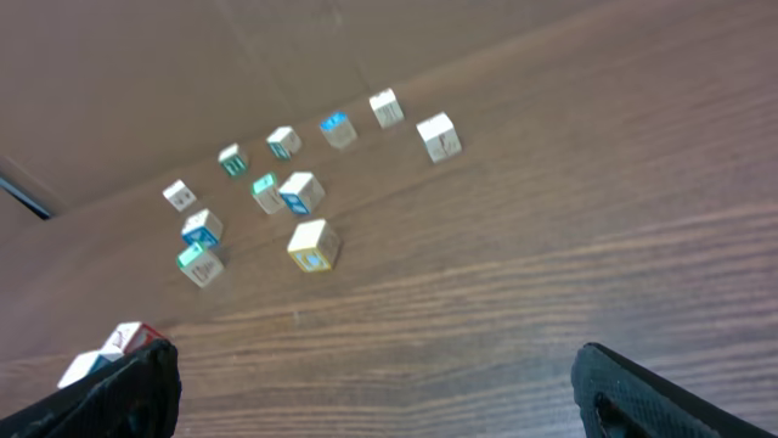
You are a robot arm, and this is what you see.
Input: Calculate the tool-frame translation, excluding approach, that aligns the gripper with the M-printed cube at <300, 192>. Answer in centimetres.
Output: 8.7 cm to the left; 7.1 cm down
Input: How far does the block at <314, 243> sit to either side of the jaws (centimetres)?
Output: 5.9 cm to the left
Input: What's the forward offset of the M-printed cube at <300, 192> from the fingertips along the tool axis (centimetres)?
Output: about 30.0 cm
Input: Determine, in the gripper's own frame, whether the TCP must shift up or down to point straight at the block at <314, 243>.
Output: down
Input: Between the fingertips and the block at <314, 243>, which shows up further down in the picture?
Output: the fingertips
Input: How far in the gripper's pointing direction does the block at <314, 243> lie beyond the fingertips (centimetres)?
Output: about 20.9 cm
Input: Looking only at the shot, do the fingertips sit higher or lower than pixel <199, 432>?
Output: higher
